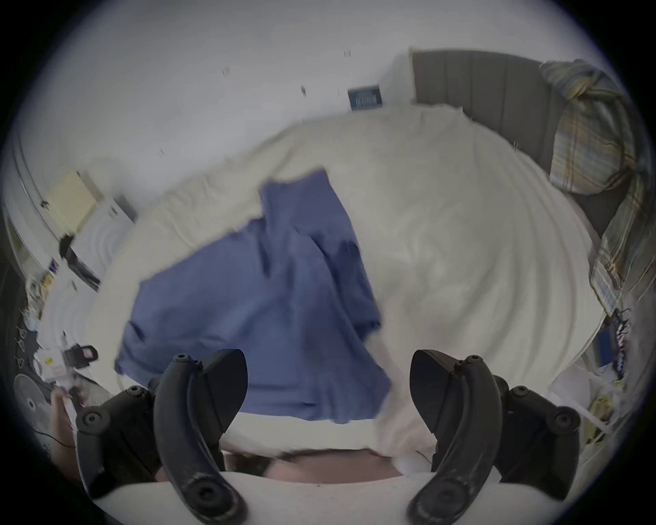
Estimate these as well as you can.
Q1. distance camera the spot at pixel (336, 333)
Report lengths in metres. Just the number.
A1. 0.214

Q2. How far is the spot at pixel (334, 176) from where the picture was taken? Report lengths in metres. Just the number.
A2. 0.395

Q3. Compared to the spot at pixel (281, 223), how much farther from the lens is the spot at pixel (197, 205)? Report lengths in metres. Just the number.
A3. 0.189

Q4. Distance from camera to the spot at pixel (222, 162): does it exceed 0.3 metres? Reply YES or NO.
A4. YES

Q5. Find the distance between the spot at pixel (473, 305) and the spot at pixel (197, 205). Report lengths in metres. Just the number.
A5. 0.734

